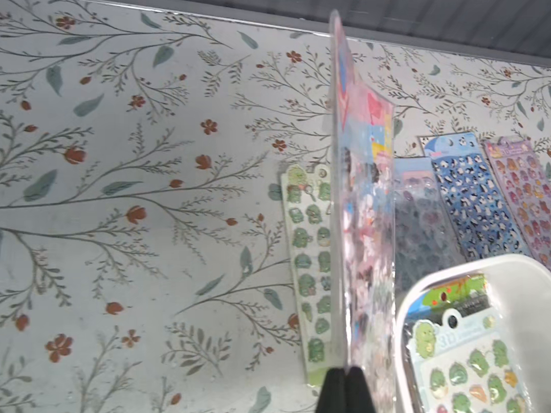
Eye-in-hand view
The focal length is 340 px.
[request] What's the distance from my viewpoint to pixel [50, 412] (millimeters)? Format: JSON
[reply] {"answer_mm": 275}
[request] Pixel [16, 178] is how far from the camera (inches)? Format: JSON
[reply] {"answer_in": 12.9}
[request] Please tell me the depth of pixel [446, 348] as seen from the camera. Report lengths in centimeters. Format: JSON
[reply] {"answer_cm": 26.3}
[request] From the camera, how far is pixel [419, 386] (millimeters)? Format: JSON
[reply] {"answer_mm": 256}
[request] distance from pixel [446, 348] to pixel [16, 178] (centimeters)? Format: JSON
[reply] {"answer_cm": 37.5}
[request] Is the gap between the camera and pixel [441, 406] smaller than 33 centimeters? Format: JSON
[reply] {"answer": true}
